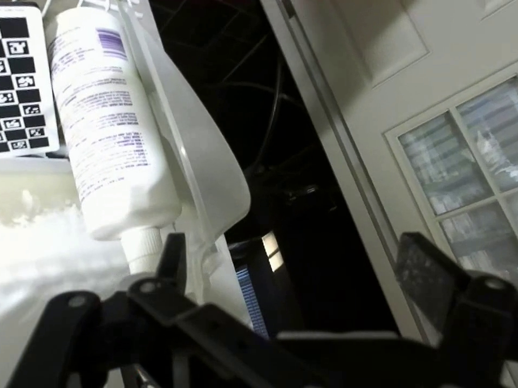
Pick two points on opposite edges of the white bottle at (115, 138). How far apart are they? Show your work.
Physical span ~ 7.6 cm
Edges: (69, 152), (156, 126)
Apparent span = sqrt((156 - 69)**2 + (152 - 126)**2) = 91 px
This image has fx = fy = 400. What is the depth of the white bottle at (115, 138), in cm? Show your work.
Depth = focal length * physical span / apparent span = 400 * 7.6 / 91 = 33.4 cm
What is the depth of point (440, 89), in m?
1.246
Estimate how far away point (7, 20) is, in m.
0.294
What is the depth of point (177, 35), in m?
2.124
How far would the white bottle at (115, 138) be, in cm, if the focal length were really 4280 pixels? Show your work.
Depth = focal length * physical span / apparent span = 4280 * 7.6 / 91 = 357.5 cm
